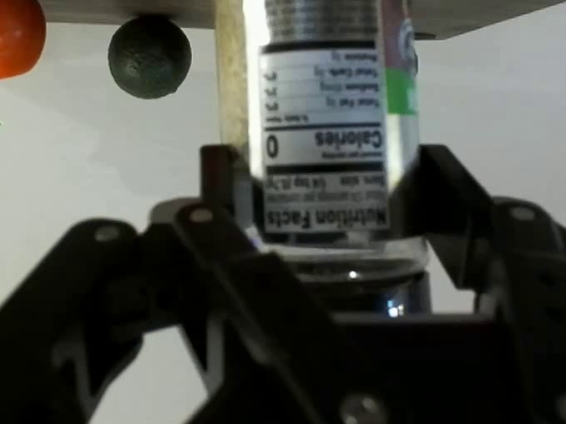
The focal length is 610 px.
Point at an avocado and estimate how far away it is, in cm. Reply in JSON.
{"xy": [148, 45], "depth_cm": 46.5}
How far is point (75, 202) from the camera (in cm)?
69.1
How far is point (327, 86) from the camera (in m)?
0.143
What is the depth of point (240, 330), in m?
0.090
